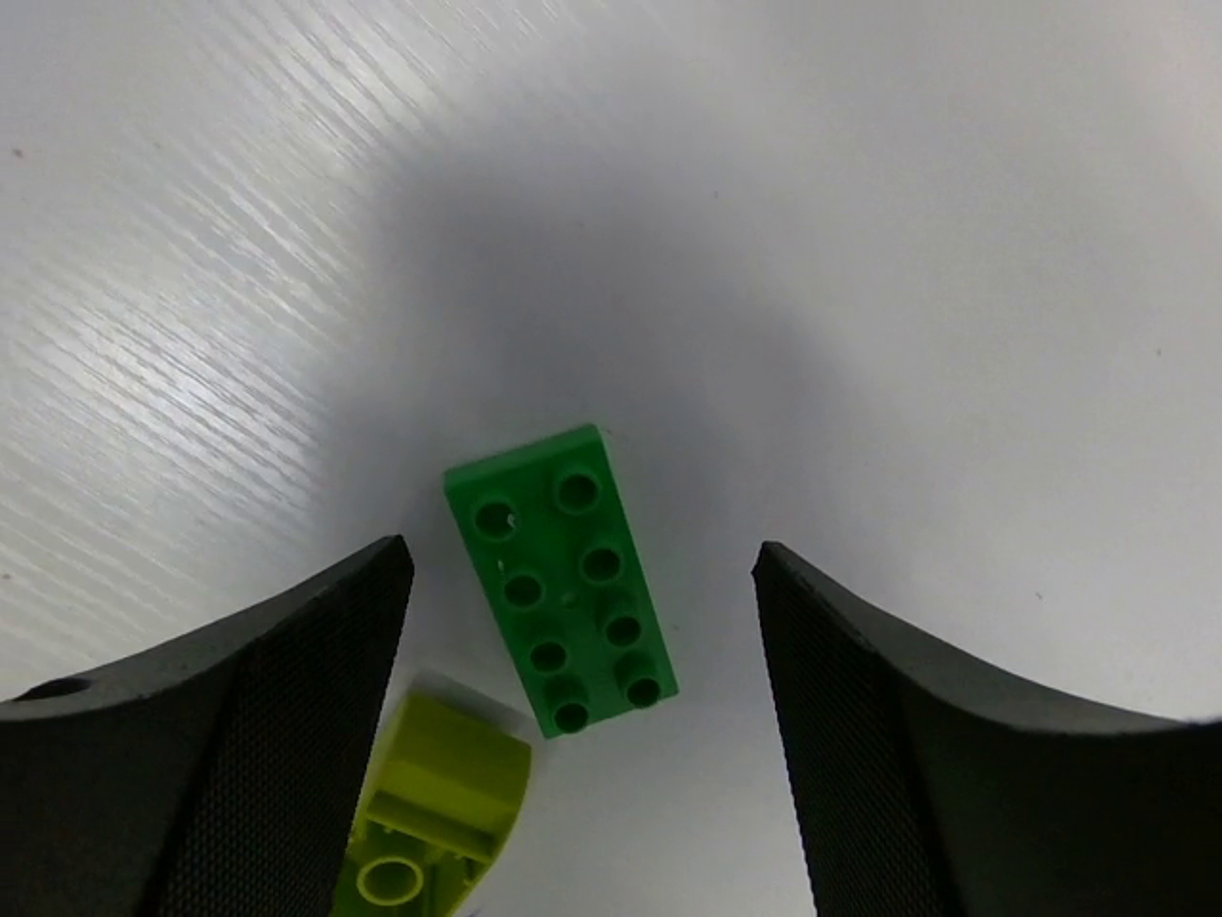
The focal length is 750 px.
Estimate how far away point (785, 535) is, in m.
0.163
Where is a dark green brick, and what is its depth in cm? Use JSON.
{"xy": [568, 608], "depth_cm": 15.1}
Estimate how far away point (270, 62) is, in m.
0.118
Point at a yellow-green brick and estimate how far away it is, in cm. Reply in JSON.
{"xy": [430, 824], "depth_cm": 14.9}
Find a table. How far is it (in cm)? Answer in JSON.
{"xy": [860, 230], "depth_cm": 14.3}
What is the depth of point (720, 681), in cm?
17.4
